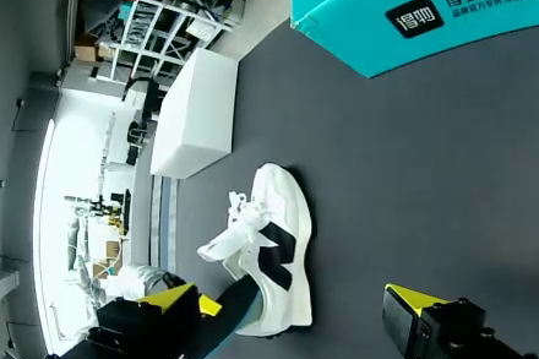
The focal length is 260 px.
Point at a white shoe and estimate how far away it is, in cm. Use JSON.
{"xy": [262, 245], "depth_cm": 37.5}
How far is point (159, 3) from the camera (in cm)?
221.2
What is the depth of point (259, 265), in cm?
35.9
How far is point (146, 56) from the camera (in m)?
3.576
